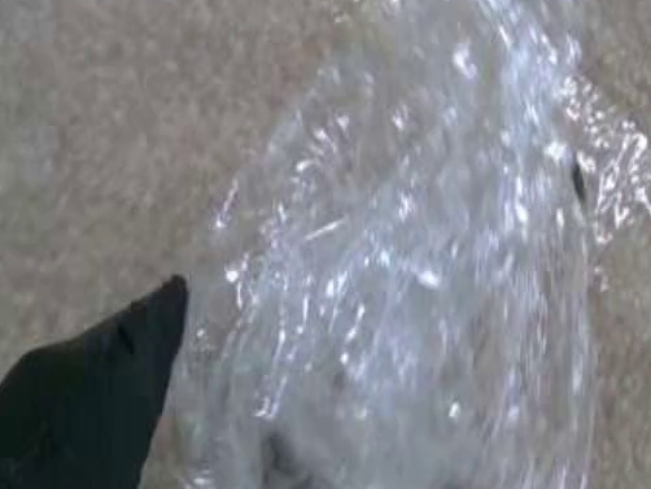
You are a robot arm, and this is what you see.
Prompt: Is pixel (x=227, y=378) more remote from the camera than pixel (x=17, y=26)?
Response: no

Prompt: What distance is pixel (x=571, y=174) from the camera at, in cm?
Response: The camera sees pixel (x=571, y=174) at a depth of 18.6 centimetres.

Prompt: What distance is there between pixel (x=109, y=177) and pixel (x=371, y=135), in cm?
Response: Going straight from pixel (x=109, y=177) to pixel (x=371, y=135) covers 7.5 centimetres.

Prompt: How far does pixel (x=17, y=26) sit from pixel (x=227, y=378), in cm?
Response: The straight-line distance between pixel (x=227, y=378) and pixel (x=17, y=26) is 10.3 centimetres.

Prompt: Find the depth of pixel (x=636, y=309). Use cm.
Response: Along the camera's viewing axis, pixel (x=636, y=309) is 18.1 centimetres out.

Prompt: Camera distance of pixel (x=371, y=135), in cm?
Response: The estimated depth of pixel (x=371, y=135) from the camera is 18.0 centimetres.

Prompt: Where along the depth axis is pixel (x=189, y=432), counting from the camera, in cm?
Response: Pixel (x=189, y=432) is at a depth of 17.0 centimetres.

